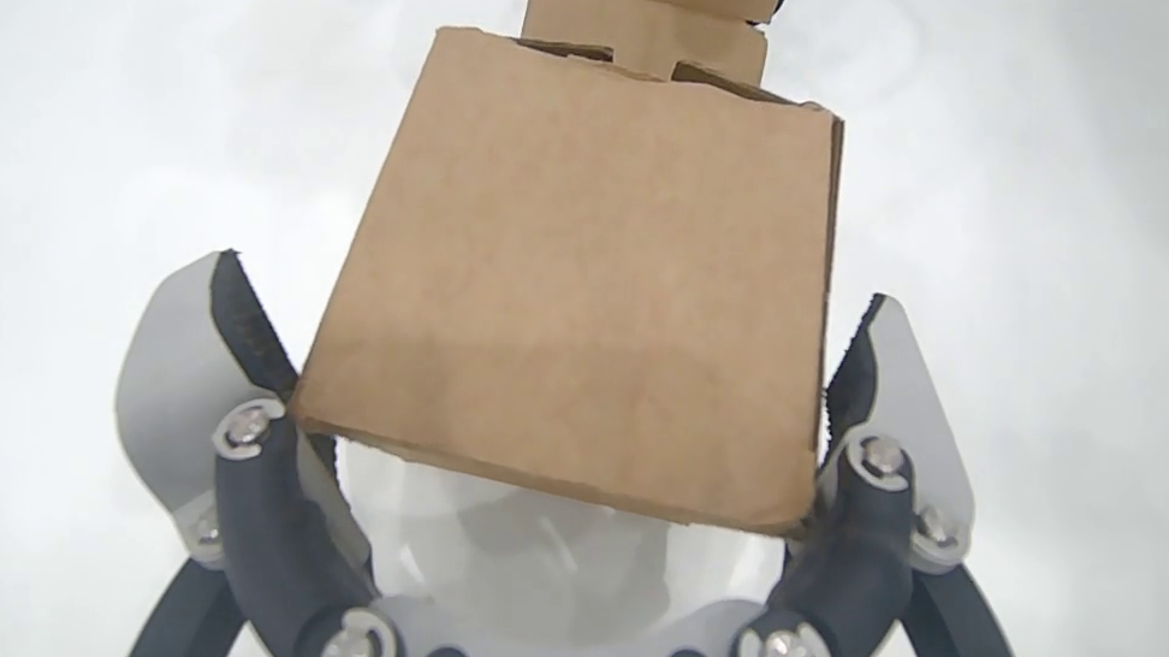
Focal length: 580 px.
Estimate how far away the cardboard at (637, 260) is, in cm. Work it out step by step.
Physical size ≈ 8.2 cm
Endpoints: (371, 198), (825, 305)
Apparent size = √((825 - 371)² + (305 - 198)²) = 466 px
Depth = focal length · physical size / apparent size = 580 · 8.2 / 466 = 10.2 cm
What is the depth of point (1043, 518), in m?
0.16
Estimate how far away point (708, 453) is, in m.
0.09
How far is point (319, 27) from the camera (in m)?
0.21
